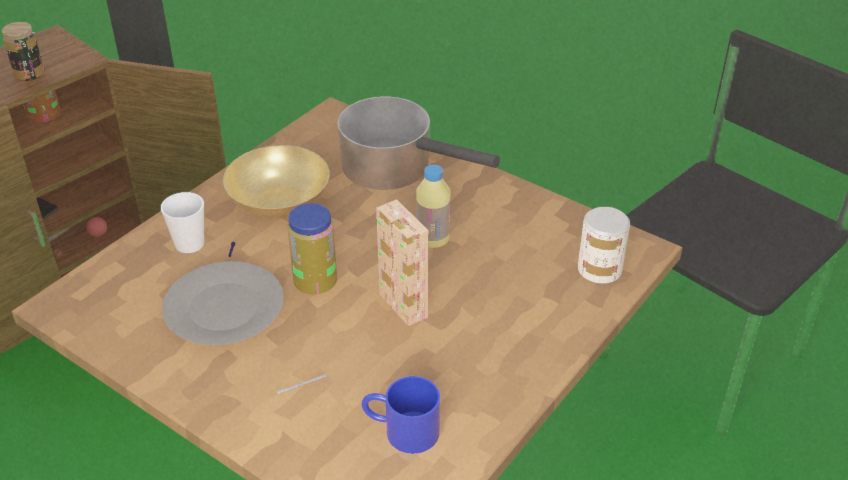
[INFO] measured depth of the bowl at (276, 180): 1.91 m
[INFO] point-to-point distance the bowl at (276, 180)–the bottle at (434, 206): 0.35 m
[INFO] depth of the bottle at (434, 206): 1.71 m
[INFO] farther item, the point at (342, 163) vs the can at (603, 244): The point at (342, 163)
[INFO] distance the pot at (392, 131) to the point at (159, 195): 1.16 m
[INFO] distance from camera to the pot at (392, 131): 2.01 m
[INFO] the point at (387, 400) depth value: 1.41 m
[INFO] camera-to-point at (329, 474) distance: 1.41 m
